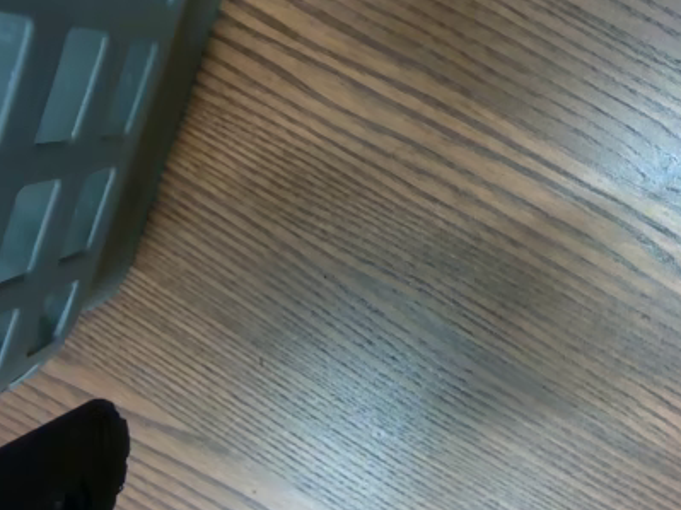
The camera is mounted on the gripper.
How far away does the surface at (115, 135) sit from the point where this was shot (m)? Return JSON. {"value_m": 0.164}
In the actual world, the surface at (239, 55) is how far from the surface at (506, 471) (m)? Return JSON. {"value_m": 0.176}
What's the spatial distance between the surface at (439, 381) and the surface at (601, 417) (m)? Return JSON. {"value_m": 0.058}
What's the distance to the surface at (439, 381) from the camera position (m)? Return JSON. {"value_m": 0.198}
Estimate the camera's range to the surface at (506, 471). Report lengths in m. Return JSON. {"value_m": 0.197}
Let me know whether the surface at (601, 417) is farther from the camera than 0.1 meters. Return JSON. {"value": true}
